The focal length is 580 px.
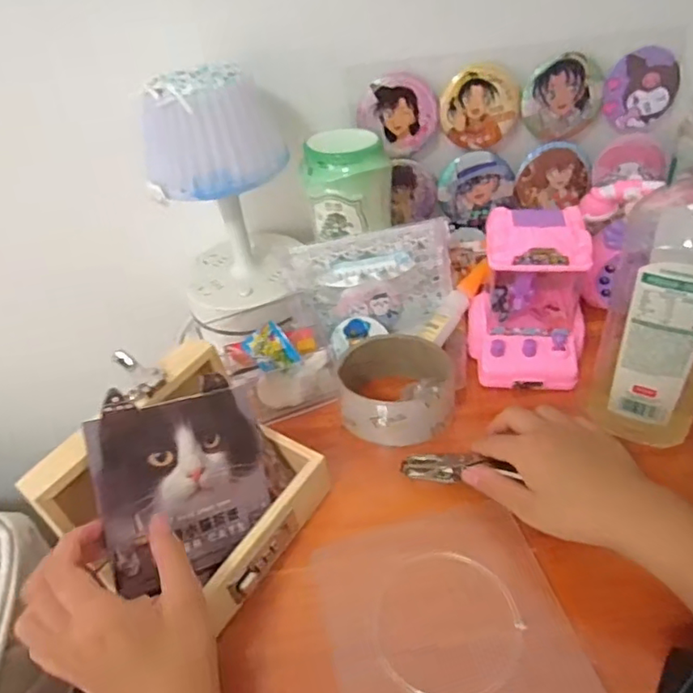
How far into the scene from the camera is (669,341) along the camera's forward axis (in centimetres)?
37.2

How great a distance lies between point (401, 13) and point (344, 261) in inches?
15.79

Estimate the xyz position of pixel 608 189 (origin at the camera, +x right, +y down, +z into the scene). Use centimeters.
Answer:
(22.2, -13.3, 49.4)

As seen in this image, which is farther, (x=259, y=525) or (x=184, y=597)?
(x=259, y=525)

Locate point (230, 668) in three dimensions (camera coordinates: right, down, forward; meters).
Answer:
(-0.072, 0.200, 0.362)

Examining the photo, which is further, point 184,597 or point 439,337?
point 439,337

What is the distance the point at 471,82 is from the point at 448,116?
33mm

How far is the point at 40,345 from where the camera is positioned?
840mm

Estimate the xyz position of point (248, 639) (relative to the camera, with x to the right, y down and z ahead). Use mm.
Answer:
(-62, 188, 373)

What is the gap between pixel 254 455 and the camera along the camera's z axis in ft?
1.33

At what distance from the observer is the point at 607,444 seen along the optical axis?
0.38 metres

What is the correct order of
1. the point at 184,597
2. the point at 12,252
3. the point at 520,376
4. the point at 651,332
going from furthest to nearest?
1. the point at 12,252
2. the point at 520,376
3. the point at 651,332
4. the point at 184,597

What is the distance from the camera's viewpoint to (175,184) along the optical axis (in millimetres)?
450

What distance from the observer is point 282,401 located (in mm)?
505

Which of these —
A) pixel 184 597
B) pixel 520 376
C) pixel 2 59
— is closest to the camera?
pixel 184 597

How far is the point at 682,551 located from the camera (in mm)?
316

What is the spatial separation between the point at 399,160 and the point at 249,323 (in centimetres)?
21.2

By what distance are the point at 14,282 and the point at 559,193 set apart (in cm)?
70.3

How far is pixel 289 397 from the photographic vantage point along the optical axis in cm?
50.4

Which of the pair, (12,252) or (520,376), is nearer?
(520,376)

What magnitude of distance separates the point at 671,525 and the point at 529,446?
9.1 cm

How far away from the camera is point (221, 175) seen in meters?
0.45

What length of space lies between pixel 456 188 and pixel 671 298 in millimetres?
261
